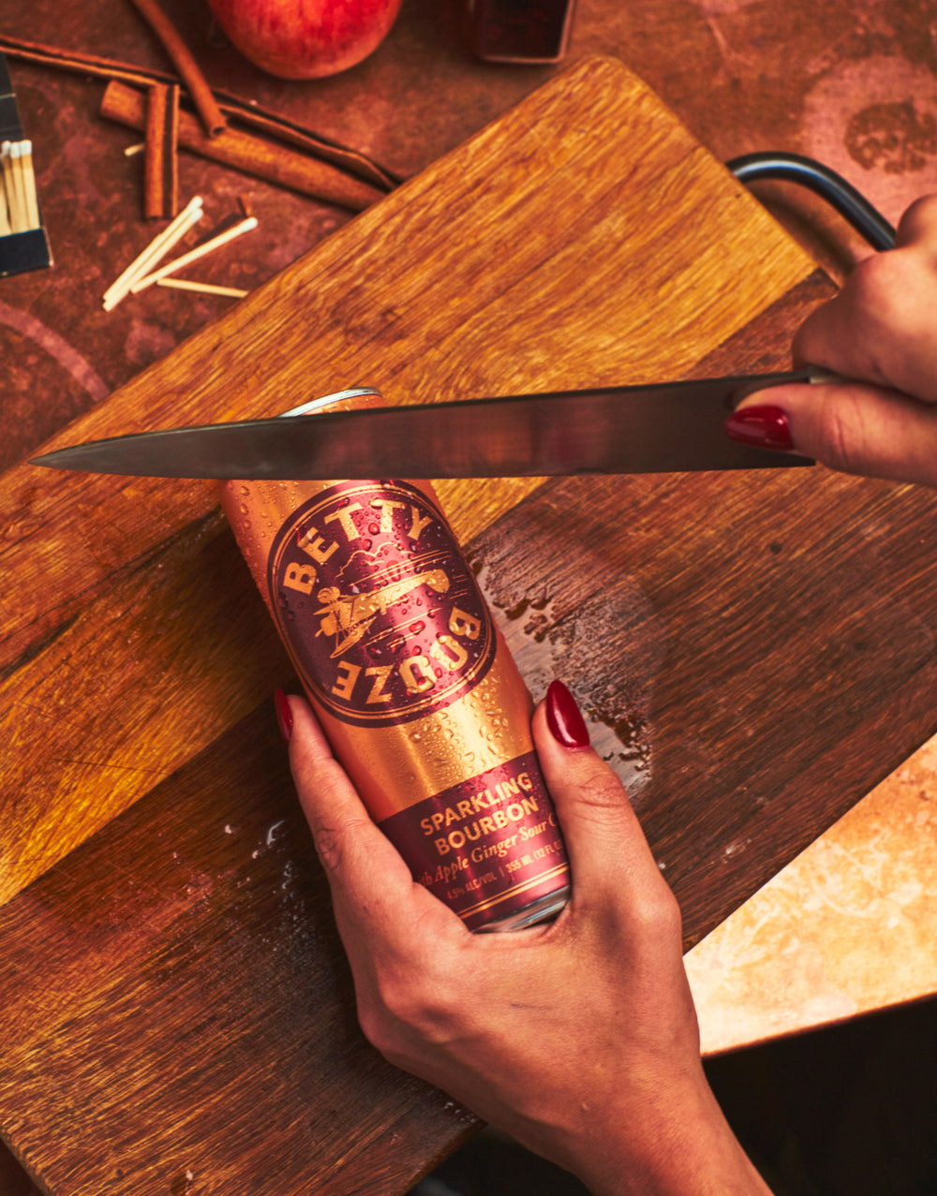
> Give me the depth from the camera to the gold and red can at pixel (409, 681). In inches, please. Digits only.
11.6
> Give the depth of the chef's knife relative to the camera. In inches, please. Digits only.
11.6
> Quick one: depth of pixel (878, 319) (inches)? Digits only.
10.0
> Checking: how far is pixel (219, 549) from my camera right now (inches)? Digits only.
14.0
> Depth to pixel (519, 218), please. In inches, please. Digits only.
14.9
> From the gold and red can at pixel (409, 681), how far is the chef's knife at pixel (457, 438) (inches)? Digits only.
2.2
